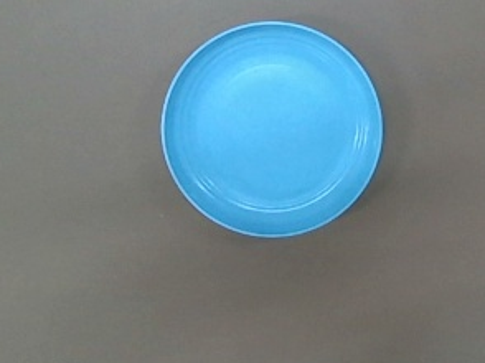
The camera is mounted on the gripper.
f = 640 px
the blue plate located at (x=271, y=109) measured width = 19.7 cm
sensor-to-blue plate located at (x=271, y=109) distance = 58.8 cm
